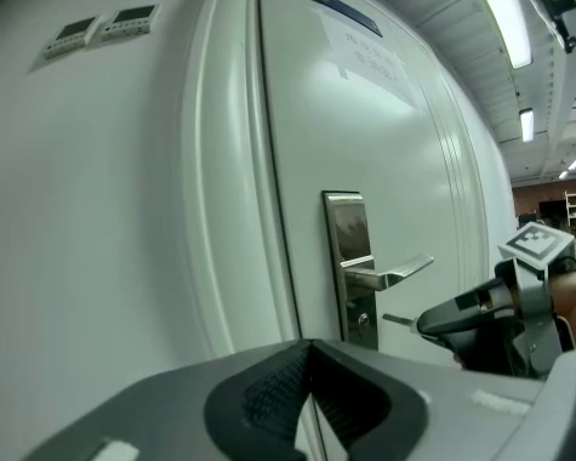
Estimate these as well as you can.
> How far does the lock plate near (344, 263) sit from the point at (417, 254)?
0.212 metres.
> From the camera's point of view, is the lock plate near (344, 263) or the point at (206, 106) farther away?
The lock plate near (344, 263).
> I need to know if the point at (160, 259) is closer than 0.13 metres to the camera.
No.
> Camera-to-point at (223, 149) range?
0.190 metres.
